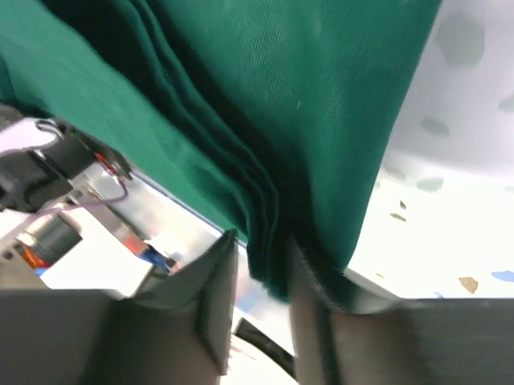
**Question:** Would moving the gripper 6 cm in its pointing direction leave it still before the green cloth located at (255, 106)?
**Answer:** No.

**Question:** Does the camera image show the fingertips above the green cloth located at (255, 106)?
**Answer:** No.

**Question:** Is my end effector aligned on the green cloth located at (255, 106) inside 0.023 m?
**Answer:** No.

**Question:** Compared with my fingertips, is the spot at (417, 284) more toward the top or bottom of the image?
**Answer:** Bottom.

